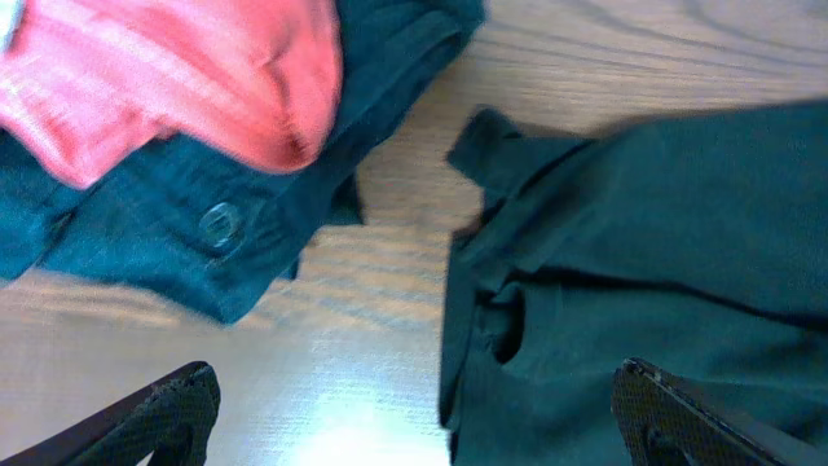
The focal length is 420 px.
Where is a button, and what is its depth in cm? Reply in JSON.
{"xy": [220, 224], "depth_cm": 18.4}
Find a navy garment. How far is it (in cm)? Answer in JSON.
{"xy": [644, 253], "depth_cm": 28.8}
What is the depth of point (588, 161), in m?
0.281
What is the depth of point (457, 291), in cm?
28.1
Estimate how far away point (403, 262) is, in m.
0.283
